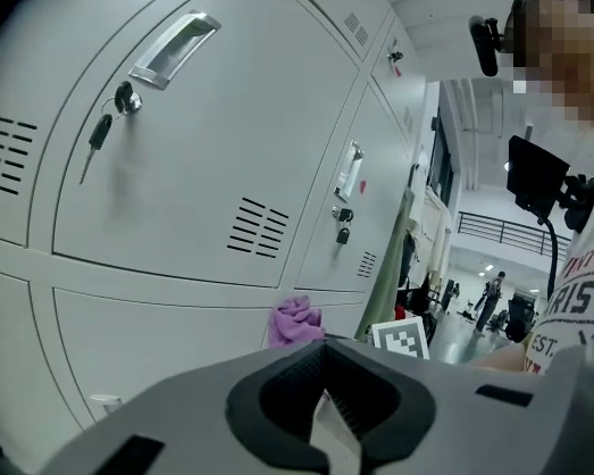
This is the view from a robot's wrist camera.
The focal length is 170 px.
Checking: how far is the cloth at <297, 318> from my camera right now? 223 mm
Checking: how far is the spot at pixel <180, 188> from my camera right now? 153 mm
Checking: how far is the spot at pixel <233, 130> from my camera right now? 170 mm
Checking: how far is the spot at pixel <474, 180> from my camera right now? 3858 mm
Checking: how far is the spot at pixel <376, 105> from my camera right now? 302 mm
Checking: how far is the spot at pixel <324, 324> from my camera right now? 333 mm
